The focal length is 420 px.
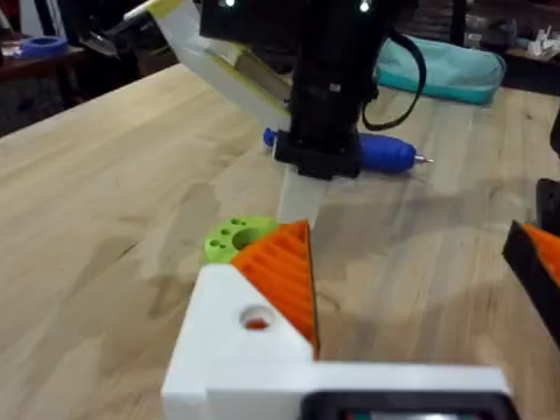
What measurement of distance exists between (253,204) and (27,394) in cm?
27.3

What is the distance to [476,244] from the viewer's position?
1.438 feet

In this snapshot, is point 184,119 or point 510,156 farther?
point 184,119

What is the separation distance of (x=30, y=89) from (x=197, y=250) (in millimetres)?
2545

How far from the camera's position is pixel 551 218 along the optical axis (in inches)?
16.85

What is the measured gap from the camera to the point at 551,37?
3.930 ft

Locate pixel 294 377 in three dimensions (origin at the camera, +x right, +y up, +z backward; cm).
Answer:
(0.3, -3.5, -8.8)

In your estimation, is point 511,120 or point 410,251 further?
point 511,120

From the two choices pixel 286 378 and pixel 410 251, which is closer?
pixel 286 378

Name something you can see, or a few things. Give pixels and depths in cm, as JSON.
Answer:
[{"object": "lime-green disc", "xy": [238, 238], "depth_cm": 42.1}]

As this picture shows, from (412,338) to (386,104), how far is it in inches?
20.31

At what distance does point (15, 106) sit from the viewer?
8.148 feet

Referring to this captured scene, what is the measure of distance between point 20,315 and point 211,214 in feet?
0.645

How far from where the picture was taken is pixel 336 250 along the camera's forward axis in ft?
1.410

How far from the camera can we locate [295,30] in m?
0.276

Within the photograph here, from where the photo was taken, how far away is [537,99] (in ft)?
2.631

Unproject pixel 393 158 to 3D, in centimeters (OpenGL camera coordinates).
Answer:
(14.5, 6.6, -53.3)

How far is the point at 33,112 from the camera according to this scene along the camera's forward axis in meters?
2.487
